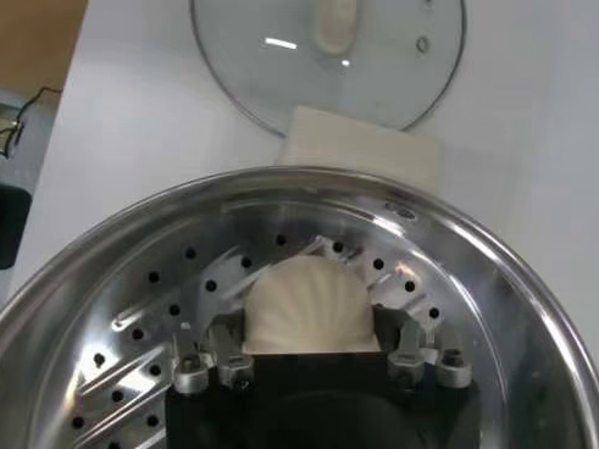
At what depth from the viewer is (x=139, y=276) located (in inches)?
8.86

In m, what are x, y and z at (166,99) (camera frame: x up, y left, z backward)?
(0.122, 0.130, -0.393)

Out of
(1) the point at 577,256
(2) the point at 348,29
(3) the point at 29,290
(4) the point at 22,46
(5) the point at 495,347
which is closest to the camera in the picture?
(3) the point at 29,290

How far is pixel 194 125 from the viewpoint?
394 mm

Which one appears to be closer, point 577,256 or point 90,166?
point 90,166

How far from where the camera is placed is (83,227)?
374 millimetres

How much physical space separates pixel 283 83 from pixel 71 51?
1052 millimetres

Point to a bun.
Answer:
(309,309)

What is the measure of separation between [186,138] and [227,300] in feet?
0.669

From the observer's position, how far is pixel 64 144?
37.7cm

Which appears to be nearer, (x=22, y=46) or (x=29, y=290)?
(x=29, y=290)

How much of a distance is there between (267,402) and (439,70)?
0.394 meters

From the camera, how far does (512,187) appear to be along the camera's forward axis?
1.408 feet

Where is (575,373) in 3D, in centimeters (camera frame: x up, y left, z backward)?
(-7.2, -13.3, -19.0)

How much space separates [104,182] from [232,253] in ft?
0.692

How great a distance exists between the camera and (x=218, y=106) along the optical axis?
0.399 metres

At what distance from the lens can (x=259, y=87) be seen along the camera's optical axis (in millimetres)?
400

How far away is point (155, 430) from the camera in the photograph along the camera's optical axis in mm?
232
